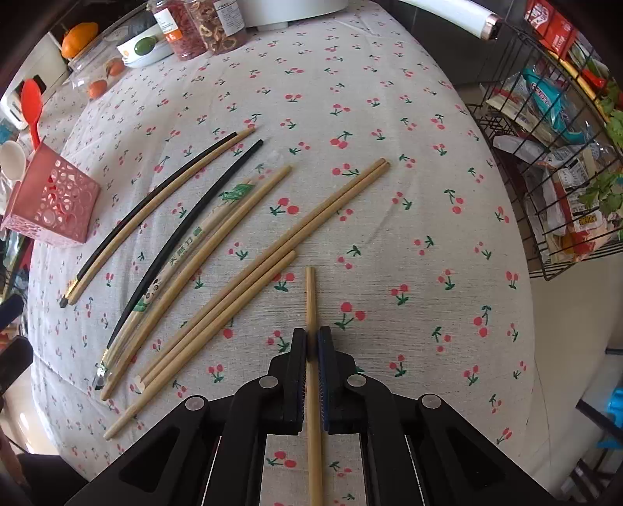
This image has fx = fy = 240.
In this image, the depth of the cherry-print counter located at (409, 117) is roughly 14.7 cm.
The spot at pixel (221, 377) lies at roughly 12.4 cm from the camera.
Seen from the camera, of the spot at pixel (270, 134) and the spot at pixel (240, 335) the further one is the spot at pixel (270, 134).
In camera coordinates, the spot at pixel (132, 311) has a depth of 12.9 cm.
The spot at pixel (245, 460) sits 4.7 cm from the camera.
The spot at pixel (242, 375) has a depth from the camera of 12.3 cm.
